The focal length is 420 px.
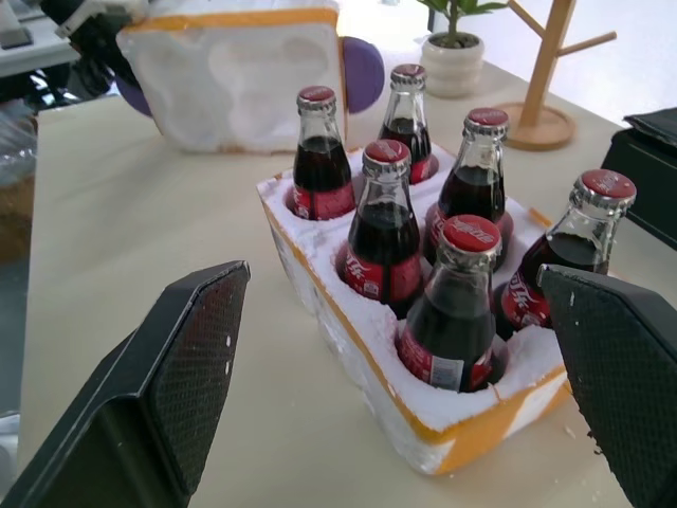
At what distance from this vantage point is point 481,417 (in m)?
0.220

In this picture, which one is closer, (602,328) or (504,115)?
(602,328)

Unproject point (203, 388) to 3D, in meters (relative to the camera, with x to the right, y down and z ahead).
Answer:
(-0.023, 0.024, 0.074)

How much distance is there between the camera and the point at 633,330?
69 millimetres

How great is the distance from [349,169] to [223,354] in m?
0.272

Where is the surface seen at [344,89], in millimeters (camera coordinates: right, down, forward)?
(14, -213, 540)

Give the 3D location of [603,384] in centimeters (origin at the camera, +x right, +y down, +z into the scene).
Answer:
(5.0, 2.4, 7.7)

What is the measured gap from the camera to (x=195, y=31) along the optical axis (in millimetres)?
468

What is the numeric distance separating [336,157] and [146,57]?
0.319 metres

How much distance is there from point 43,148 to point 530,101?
74.4 centimetres

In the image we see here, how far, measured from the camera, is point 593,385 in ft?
0.264

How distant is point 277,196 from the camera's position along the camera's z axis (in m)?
0.352

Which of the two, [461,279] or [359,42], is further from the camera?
[359,42]

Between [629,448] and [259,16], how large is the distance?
50.5 cm

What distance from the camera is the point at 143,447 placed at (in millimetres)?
61

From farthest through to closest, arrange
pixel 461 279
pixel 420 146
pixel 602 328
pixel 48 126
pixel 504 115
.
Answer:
pixel 48 126, pixel 420 146, pixel 504 115, pixel 461 279, pixel 602 328

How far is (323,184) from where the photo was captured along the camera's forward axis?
12.79 inches

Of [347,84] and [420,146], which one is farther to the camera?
[347,84]

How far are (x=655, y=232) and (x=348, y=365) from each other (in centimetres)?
36.8

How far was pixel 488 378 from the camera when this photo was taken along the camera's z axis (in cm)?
23.9

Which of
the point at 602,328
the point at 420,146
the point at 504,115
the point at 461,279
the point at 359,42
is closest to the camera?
the point at 602,328

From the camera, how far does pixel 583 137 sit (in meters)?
0.592

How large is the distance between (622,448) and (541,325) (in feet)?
0.642
